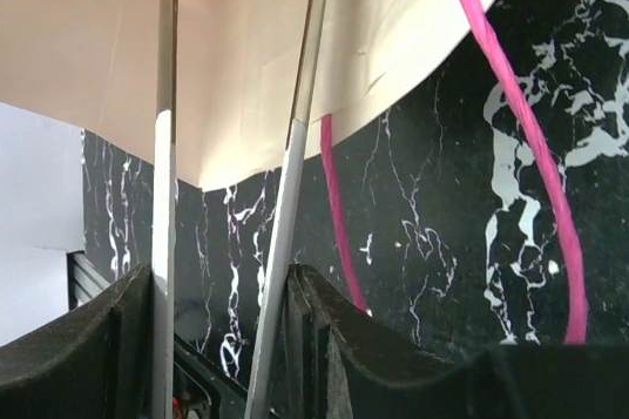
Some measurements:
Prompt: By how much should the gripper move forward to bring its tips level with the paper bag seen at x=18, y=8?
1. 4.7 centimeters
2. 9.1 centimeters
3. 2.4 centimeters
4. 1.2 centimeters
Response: 2.

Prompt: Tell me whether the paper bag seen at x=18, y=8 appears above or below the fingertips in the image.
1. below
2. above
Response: 2.

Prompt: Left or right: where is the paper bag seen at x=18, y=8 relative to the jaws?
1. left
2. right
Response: 1.

